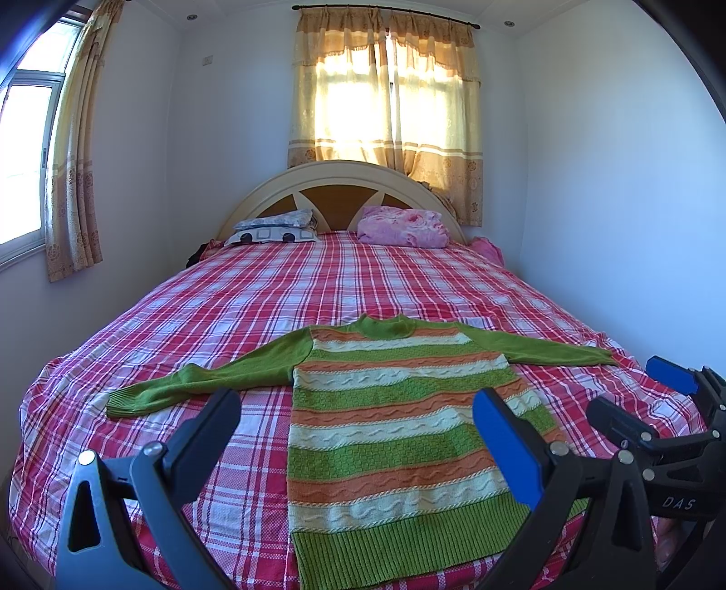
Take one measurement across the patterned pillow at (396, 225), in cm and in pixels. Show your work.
Physical size ≈ 54.8 cm
Edge pixels: (358, 223), (447, 229)
Size in the image = √((447 − 358)² + (229 − 223)²) = 89 px
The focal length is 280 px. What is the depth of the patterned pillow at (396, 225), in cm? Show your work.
Depth = focal length × physical size ÷ size in the image = 280 × 54.8 ÷ 89 = 172.4 cm
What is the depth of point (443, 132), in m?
1.702
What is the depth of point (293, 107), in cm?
156.9
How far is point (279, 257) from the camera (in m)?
1.257
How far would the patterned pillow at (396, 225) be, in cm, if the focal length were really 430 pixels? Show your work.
Depth = focal length × physical size ÷ size in the image = 430 × 54.8 ÷ 89 = 264.8 cm
